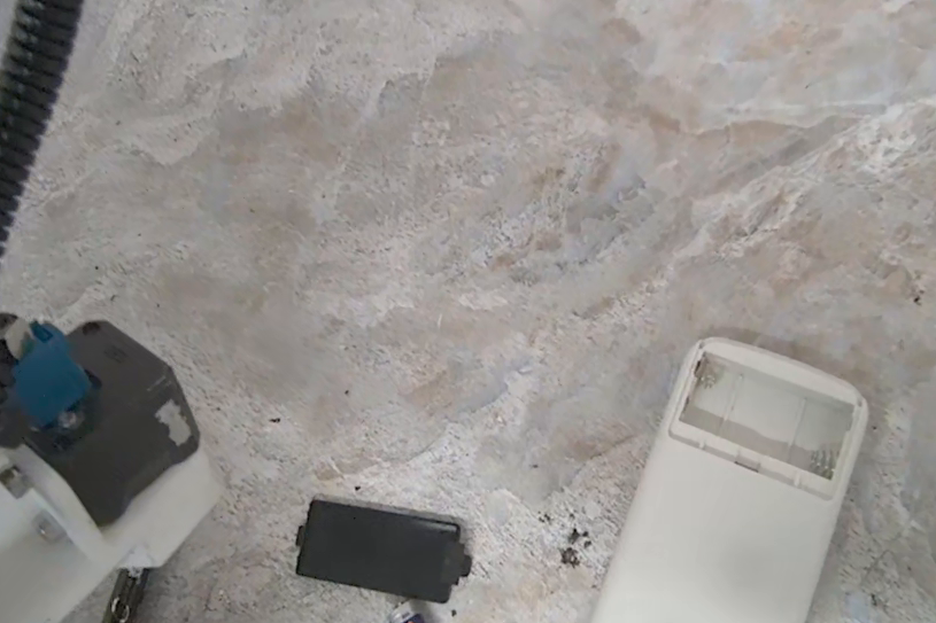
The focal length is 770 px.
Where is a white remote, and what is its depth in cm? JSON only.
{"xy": [741, 560], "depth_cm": 21.6}
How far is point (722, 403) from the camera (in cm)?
24.0
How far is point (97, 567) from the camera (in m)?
0.170
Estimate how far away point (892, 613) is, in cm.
22.1
